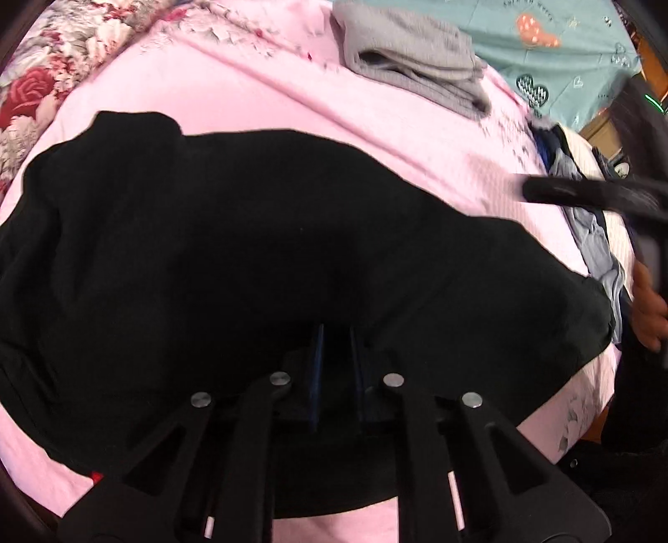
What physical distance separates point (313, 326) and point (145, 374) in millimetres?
85

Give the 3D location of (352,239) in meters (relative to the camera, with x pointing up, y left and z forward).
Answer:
(0.014, -0.010, 0.138)

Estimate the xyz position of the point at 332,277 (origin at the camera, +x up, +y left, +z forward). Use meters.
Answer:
(-0.006, 0.000, 0.130)

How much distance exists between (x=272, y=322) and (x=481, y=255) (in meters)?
0.149

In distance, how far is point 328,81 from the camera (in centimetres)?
23.1

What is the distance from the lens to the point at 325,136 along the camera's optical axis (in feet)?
0.644

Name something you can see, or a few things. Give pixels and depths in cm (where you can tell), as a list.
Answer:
- black pants (234, 267): 11.4 cm
- teal blanket (555, 54)
- floral quilt (38, 92)
- pink bed sheet (317, 117): 20.4 cm
- folded grey garment (413, 59): 23.2 cm

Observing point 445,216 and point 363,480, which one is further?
point 445,216

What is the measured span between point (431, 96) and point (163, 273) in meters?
0.373

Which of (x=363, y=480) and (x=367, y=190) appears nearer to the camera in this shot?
(x=363, y=480)

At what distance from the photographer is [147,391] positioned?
8.2 centimetres

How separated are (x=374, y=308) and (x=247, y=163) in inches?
4.06

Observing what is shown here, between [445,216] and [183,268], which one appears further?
[445,216]

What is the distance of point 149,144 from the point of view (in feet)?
0.319

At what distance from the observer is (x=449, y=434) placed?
0.061 m

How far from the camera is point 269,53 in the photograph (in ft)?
0.732

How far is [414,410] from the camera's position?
61 millimetres

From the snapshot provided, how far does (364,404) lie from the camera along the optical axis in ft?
0.226
